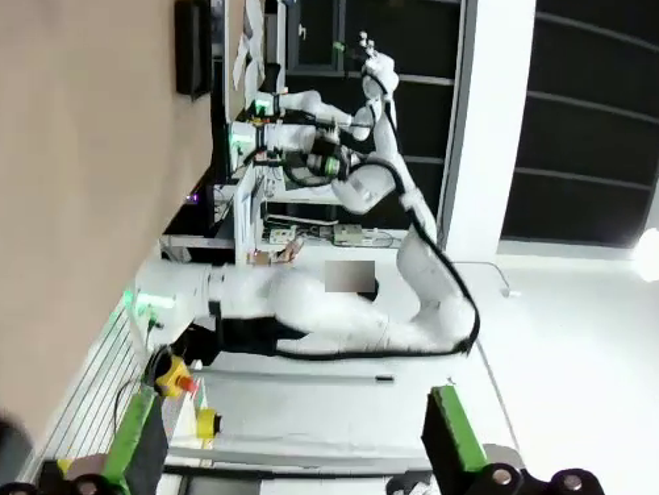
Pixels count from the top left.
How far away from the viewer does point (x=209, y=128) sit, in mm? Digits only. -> 962
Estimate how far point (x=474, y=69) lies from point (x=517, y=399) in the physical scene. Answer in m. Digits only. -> 3.036
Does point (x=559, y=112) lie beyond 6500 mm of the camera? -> no
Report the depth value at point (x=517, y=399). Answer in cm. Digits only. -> 346.6
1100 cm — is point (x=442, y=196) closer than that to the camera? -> yes
